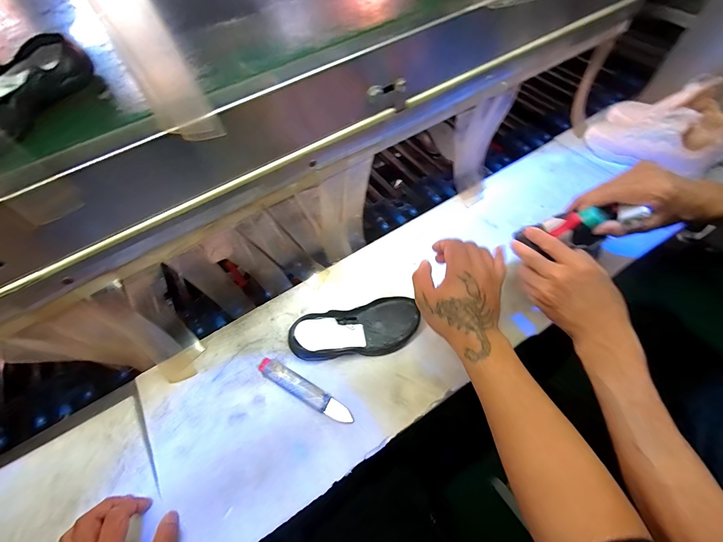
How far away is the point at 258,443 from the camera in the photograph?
0.447 metres

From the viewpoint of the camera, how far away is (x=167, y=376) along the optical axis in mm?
507

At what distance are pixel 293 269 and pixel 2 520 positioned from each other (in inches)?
20.83

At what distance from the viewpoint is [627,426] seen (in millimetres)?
332

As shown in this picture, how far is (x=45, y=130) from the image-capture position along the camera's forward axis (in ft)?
1.044

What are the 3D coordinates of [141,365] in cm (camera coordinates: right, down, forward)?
(-35.7, 15.3, 51.3)

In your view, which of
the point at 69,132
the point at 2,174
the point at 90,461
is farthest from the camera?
the point at 90,461

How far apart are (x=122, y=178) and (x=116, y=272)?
0.397 ft

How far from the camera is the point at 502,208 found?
0.627 metres

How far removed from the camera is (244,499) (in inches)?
16.33

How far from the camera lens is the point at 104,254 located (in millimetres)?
352

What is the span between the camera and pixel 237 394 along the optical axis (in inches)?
19.09

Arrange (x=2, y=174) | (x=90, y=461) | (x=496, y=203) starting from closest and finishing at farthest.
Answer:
(x=2, y=174)
(x=90, y=461)
(x=496, y=203)

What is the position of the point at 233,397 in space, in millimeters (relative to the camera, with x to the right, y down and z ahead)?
(-196, 193, 483)

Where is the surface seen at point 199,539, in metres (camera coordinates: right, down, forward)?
(-0.202, 0.336, 0.395)

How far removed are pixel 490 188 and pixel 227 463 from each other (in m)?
0.668

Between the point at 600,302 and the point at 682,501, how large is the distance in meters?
0.190

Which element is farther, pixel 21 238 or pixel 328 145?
pixel 328 145

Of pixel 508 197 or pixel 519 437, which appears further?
pixel 508 197

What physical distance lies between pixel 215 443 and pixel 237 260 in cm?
30.4

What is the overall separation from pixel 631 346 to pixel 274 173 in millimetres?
463

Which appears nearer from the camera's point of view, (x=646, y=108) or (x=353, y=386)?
(x=353, y=386)

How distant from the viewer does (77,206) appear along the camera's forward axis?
0.985 feet
